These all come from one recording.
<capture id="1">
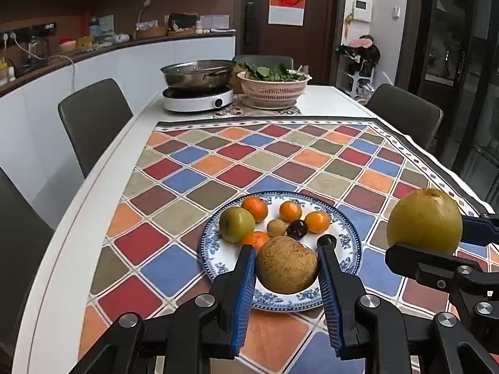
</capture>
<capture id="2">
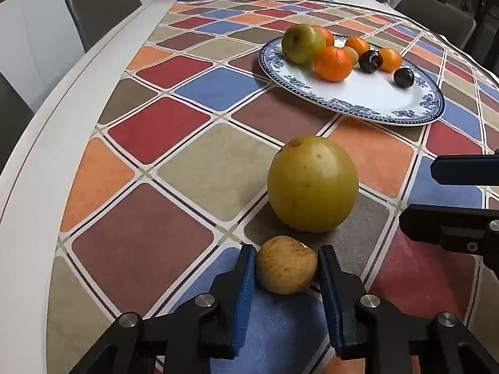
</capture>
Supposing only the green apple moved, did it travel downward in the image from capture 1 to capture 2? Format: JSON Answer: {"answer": "no"}
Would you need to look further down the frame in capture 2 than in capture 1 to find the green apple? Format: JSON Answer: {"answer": "no"}
